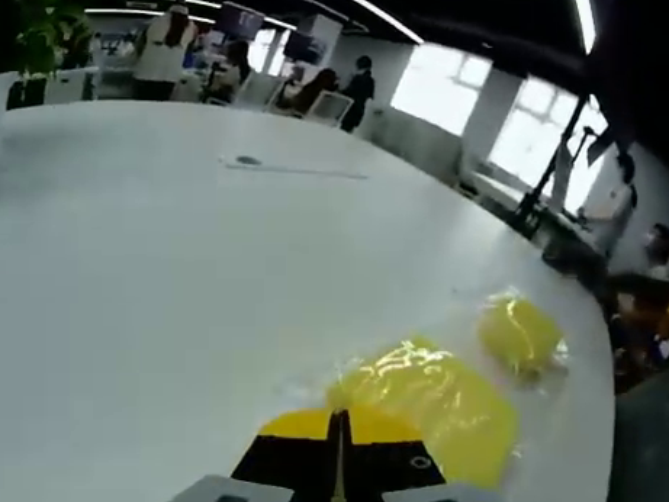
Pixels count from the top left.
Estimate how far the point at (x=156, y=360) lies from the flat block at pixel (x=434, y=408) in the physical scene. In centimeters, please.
14.3
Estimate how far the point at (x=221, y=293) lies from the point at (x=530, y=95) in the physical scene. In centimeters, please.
467.3
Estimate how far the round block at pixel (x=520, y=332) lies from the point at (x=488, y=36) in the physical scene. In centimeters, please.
417.0
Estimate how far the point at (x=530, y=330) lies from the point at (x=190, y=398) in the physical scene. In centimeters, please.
25.9
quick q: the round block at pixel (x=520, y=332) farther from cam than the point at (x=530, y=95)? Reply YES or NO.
NO
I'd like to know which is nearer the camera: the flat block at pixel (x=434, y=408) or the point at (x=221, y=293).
flat block at pixel (x=434, y=408)
